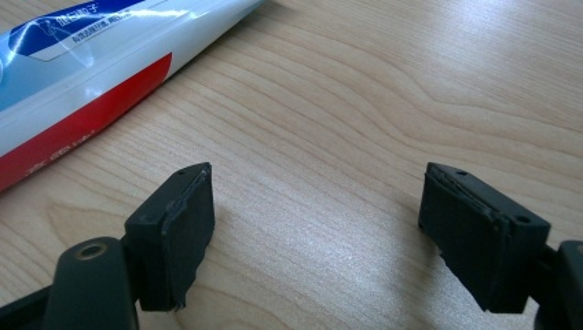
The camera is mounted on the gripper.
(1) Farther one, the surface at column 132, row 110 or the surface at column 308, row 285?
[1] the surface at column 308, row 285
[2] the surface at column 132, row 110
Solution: 2
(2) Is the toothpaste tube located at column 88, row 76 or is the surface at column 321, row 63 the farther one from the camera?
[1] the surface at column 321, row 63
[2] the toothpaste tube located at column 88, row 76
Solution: 1
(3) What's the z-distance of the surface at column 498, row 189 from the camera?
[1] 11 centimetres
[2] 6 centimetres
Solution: 1
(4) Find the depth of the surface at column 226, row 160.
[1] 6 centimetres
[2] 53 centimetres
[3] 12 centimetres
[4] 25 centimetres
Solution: 3
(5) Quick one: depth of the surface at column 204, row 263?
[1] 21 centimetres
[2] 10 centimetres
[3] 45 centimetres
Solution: 2
